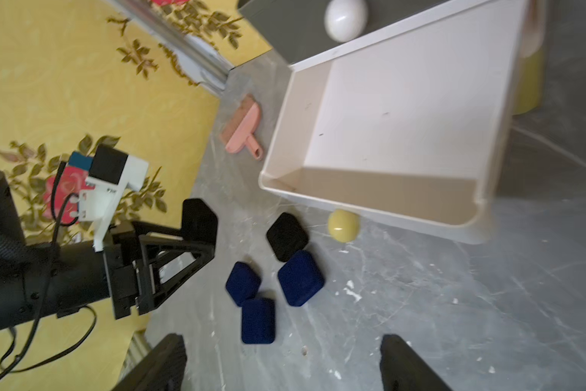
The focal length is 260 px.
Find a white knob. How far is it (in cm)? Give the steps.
Pixel: (347, 11)
Edges: (325, 16), (367, 16)
Apparent span = 367 - 325 = 42 px
Real span ≈ 3.1 cm
Depth = focal length · real span / apparent span = 260 · 3.1 / 42 = 19.2 cm
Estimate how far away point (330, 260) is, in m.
0.345
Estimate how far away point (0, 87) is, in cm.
48.8
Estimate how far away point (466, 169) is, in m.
0.198
